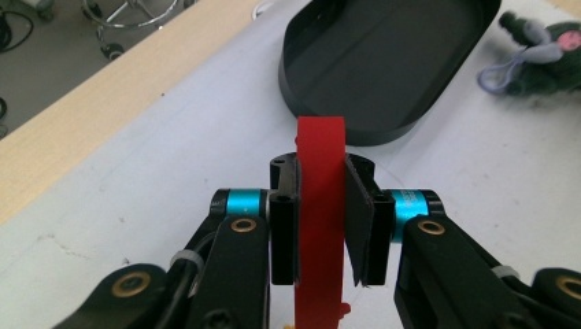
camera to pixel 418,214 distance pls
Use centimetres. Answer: 7.6
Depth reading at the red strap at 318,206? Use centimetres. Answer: 8.8
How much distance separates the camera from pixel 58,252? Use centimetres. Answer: 22.0
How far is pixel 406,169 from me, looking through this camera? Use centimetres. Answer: 26.4
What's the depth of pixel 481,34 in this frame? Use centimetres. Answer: 30.7
